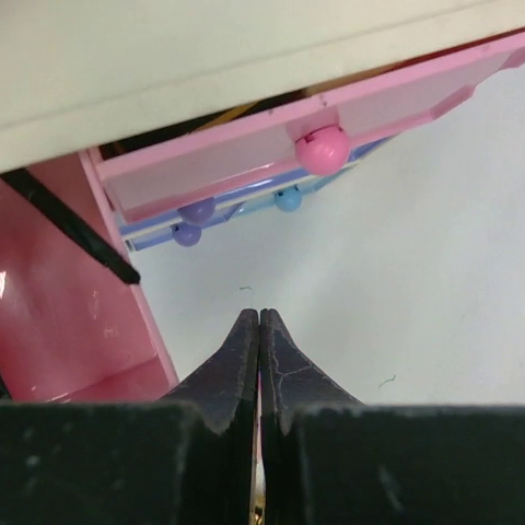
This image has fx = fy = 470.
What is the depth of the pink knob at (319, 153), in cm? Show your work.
Actual span ≈ 1.8 cm
Endpoints: (299, 161), (349, 142)
Span in the image = √((349 − 299)² + (161 − 142)²) = 53 px
Distance from the camera = focal length × actual span / span in the image = 470 × 1.8 / 53 = 16.0 cm
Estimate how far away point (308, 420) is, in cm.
3.3
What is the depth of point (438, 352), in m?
0.386
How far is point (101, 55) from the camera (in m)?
0.114
